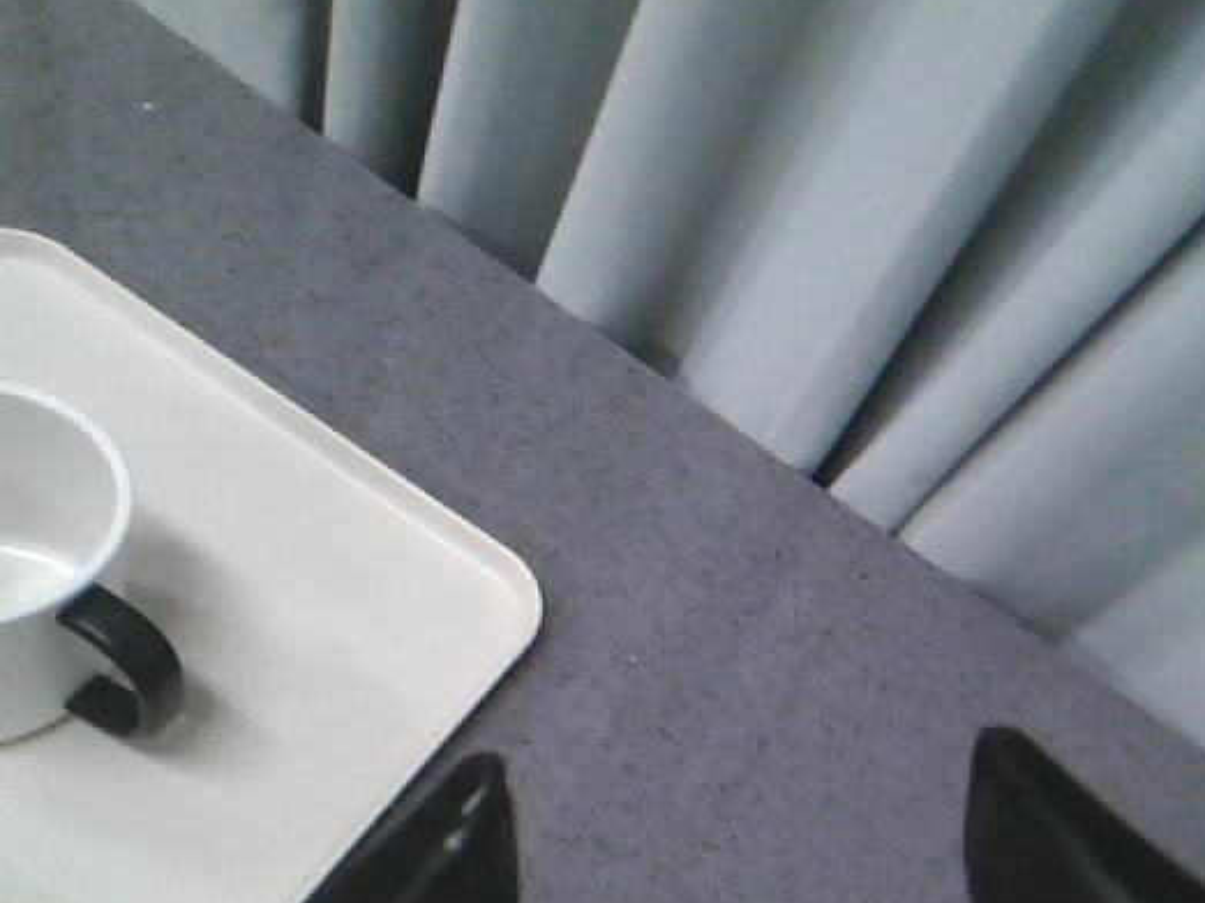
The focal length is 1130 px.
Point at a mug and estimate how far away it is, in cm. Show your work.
Position in the image: (63, 474)
Endpoints: (91, 421), (91, 721)
Apparent span = 721 - 421 = 300 px
Physical span ~ 9.9 cm
Distance = focal length * physical span / apparent span = 1130 * 9.9 / 300 = 37.3 cm
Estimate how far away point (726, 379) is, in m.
0.591
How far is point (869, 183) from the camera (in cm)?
48.0
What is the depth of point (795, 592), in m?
0.545
